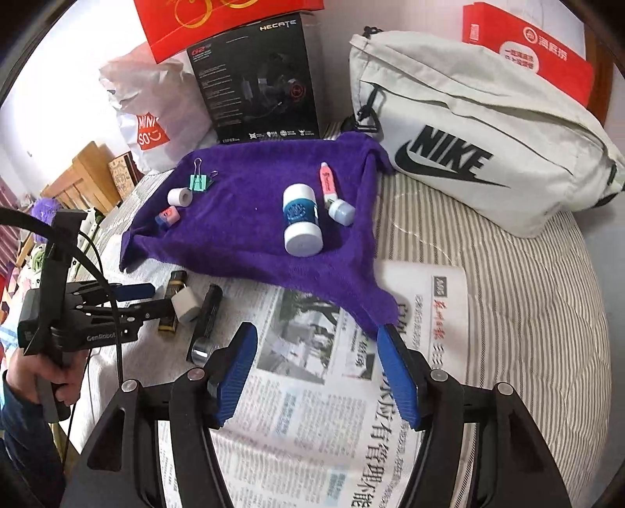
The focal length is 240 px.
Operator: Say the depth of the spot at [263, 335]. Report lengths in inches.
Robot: 8.1 in.
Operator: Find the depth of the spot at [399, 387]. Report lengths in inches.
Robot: Somewhere near 3.2 in.
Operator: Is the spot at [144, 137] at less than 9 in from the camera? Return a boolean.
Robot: False
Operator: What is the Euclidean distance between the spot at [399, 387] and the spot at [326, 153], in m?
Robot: Estimated: 0.310 m.
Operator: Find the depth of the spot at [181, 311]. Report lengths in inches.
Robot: It's roughly 7.9 in from the lens.
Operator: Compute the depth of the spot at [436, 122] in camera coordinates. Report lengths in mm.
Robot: Around 201 mm.
